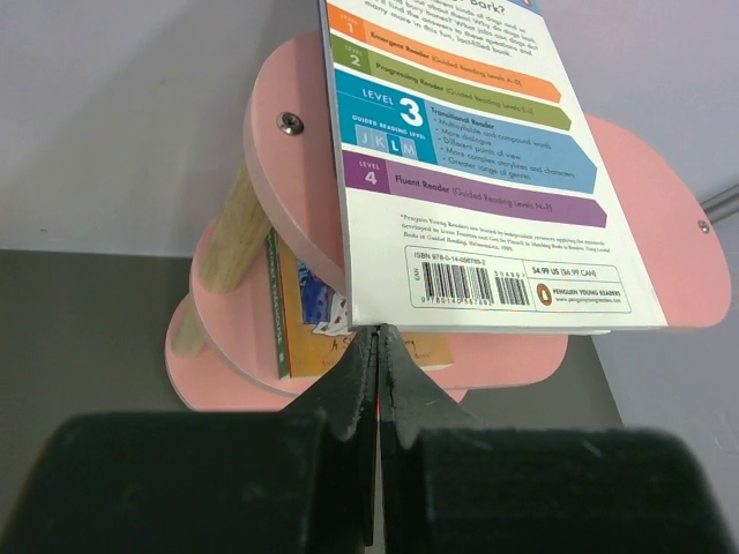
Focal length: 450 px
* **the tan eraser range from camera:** not visible
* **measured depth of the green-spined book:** 0.330 metres
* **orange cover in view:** yes
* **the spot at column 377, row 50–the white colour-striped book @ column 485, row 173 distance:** 0.076 metres
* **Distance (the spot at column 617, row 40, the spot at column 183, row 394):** 0.492 metres
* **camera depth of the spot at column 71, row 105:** 0.308 metres
